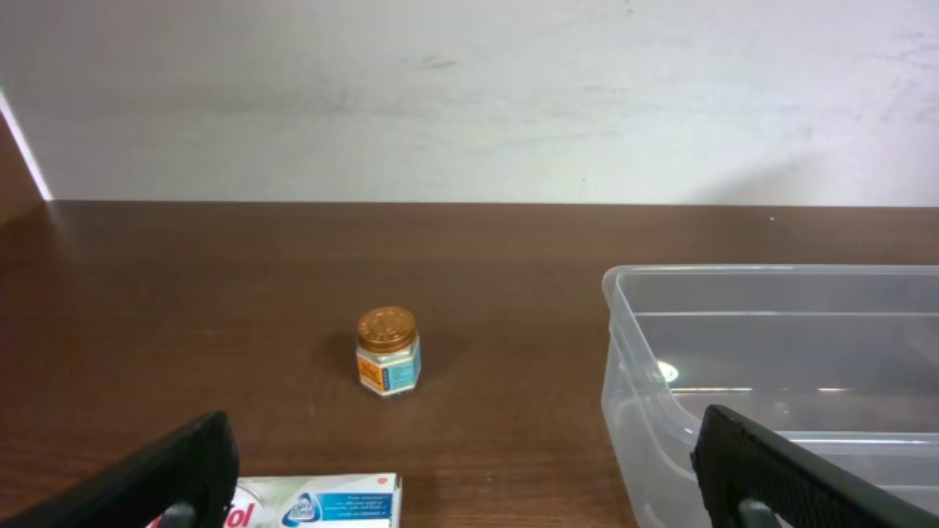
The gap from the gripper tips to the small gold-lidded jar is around 0.230 meters.
